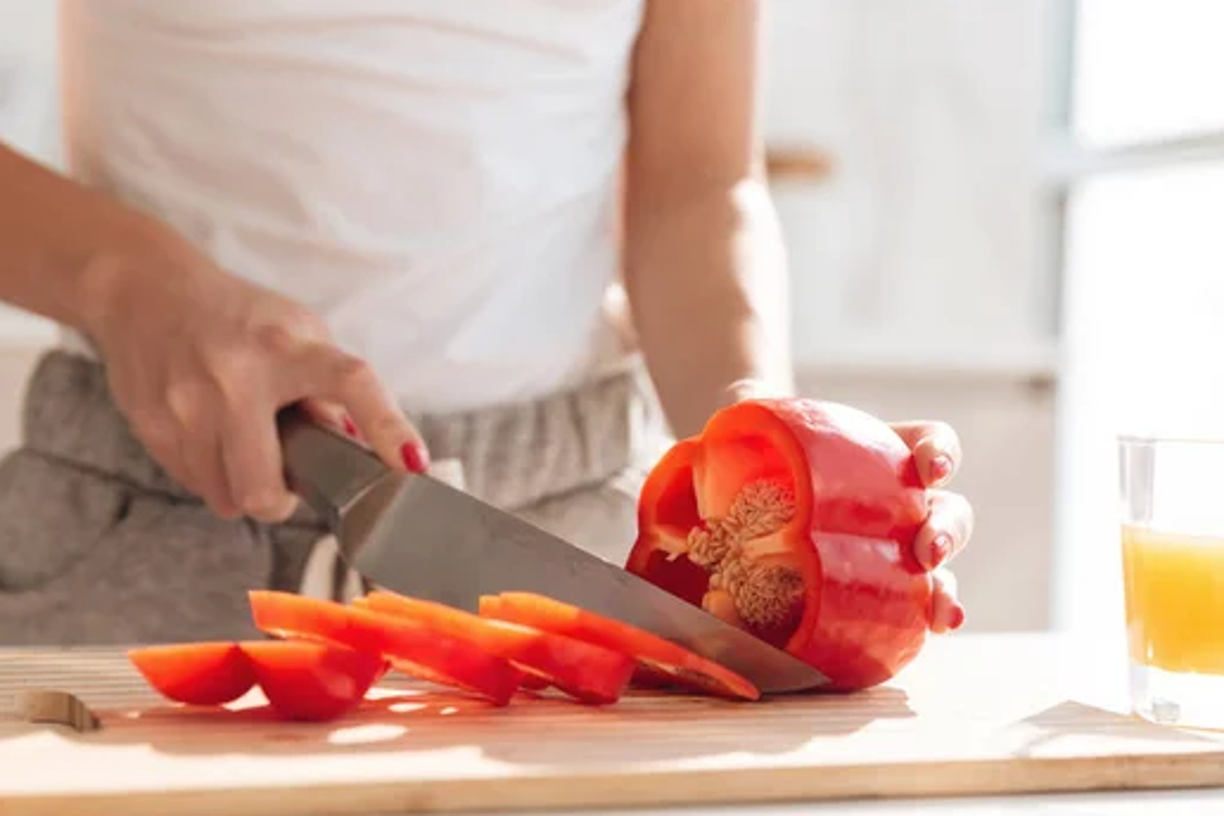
### Teleop here, how wide is the sliced red pepper at <795, 534> so I can set the jaws? A rough figure will do.
8 centimetres

### Please estimate how far the wooden cutting board at <534, 743> lies from the sliced red pepper at <795, 534>. A rough figure will do.
14 centimetres

